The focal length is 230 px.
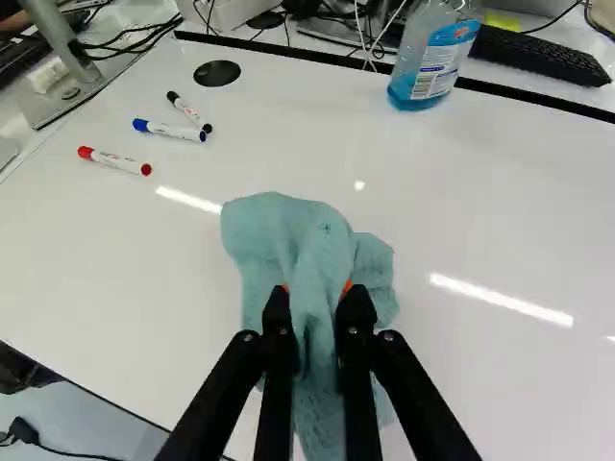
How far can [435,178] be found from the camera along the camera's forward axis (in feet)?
1.064

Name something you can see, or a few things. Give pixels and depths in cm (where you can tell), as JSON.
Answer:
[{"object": "towel", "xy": [323, 240]}, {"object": "bottle", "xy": [436, 55], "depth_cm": 31.4}]

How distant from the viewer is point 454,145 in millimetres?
353

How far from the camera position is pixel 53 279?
0.846 ft

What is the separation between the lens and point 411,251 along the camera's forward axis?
0.275 m

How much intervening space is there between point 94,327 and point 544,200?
1.859 ft

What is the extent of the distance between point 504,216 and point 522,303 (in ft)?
0.369

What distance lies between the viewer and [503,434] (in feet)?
0.640

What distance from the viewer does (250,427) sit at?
0.195 metres

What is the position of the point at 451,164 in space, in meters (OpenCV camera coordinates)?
(0.198, -0.110, 0.336)

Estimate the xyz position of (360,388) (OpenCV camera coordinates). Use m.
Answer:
(0.019, 0.063, 0.097)

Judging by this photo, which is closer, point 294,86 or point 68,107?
point 294,86

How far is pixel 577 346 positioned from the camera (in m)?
0.226

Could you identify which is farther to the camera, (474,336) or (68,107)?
(68,107)

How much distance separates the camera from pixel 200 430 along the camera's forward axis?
8.3 centimetres

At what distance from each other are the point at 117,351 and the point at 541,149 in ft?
2.025

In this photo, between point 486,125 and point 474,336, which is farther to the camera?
point 486,125

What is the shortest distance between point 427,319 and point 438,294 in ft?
0.105
